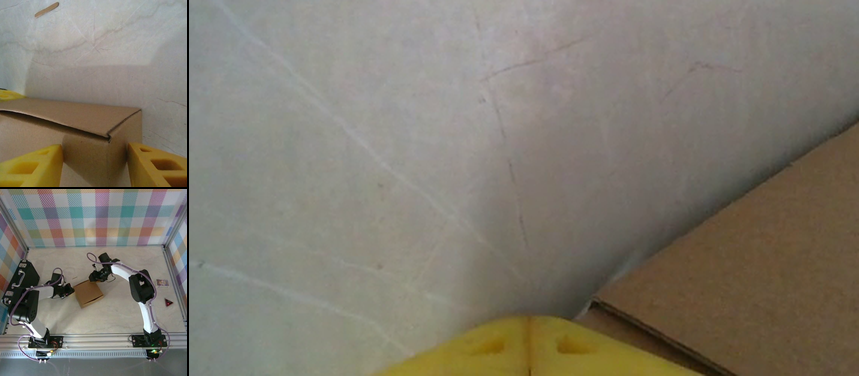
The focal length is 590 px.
1. What move in the plane perpendicular to the gripper's axis makes the tool tip face the box at pixel (850, 274) head-on in mm? No need to be exact. Use a full sentence.
You point straight at the box at pixel (850, 274) after moving 44mm to the right and 19mm up.
2. What's the camera depth reading for the box at pixel (850, 274) in mm? No need to be exact. Use a full sentence.
Along the camera's viewing axis, the box at pixel (850, 274) is 80mm out.
